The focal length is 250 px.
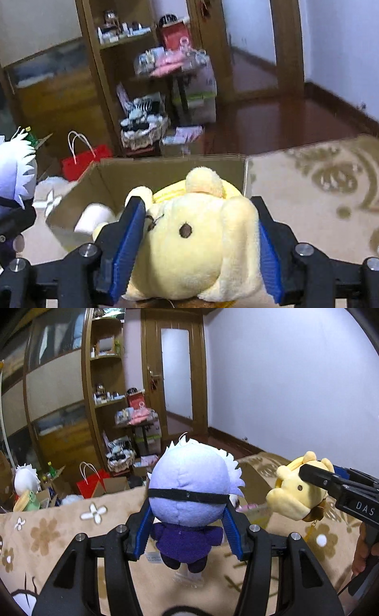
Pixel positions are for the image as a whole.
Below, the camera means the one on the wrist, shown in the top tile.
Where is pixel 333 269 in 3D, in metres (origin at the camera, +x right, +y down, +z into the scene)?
(0.051, 0.042, 0.071)

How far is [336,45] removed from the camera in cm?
142.9

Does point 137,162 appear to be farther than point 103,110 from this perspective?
No

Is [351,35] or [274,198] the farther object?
[351,35]

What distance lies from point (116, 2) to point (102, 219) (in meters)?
1.475

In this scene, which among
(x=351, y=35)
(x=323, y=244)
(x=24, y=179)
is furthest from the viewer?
(x=351, y=35)

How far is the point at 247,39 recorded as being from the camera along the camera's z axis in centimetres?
185.9

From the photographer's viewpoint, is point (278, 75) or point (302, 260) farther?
point (278, 75)

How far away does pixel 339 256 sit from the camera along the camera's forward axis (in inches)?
10.14

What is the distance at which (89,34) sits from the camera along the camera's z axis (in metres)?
1.172

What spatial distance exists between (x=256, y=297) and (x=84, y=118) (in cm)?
149.2

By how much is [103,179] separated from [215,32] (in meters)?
1.722

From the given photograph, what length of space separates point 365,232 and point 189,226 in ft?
0.988

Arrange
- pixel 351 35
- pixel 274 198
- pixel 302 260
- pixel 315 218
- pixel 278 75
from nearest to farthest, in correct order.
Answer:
pixel 302 260 → pixel 315 218 → pixel 274 198 → pixel 351 35 → pixel 278 75

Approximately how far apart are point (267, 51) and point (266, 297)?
2.032 meters

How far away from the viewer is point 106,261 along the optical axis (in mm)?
76

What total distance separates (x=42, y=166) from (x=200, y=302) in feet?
4.472

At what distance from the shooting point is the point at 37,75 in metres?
1.356

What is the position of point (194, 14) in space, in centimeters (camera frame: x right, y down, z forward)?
(3.2, -104.8, 167.4)

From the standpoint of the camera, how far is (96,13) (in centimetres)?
119.0

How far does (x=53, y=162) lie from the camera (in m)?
1.309

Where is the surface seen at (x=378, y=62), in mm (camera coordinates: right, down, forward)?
(1076, -505, 1047)

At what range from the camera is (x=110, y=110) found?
1401mm
